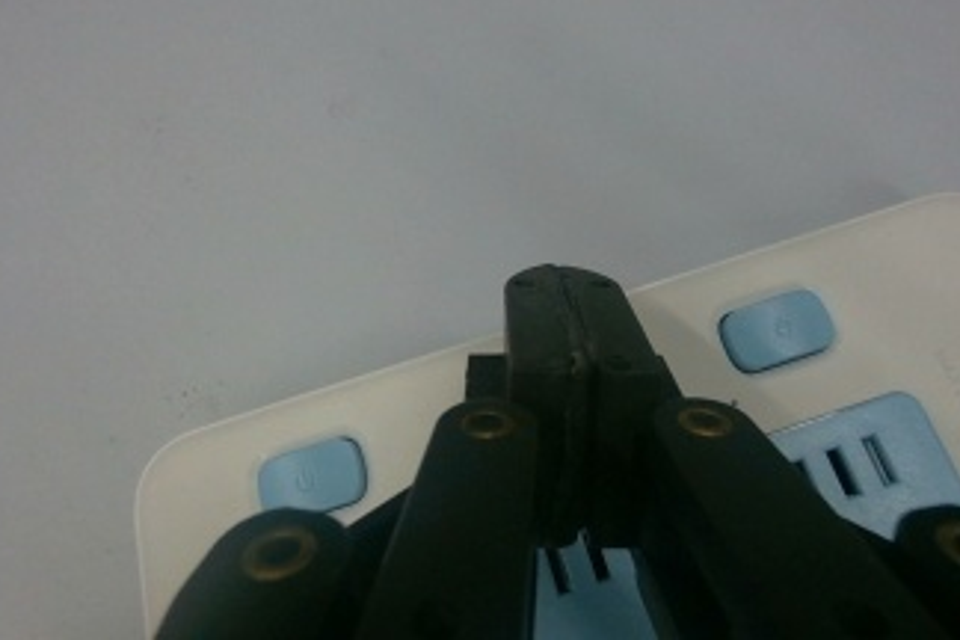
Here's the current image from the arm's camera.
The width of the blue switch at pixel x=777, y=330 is 1.1 cm.
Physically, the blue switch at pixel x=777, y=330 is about 1.8 cm in length.
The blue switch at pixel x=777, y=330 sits 10.9 cm from the camera.
